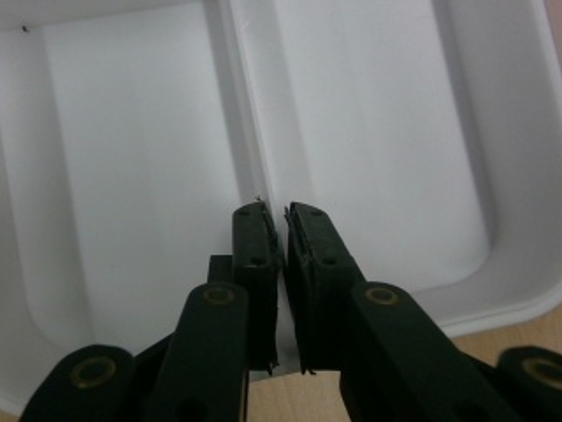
<question>Need depth of the point at column 125, row 69 from the camera.</question>
<answer>about 17.9 centimeters</answer>
<question>What's the camera depth reading for the point at column 211, row 120?</question>
<answer>about 18.3 centimeters</answer>
<question>Range to the point at column 136, row 225?</question>
<answer>about 17.5 centimeters</answer>
<question>In this picture, how far from the camera is the point at column 381, row 164?</question>
<answer>about 19.7 centimeters</answer>
<question>What's the camera's distance to the point at column 346, row 85?</question>
<answer>about 19.6 centimeters</answer>
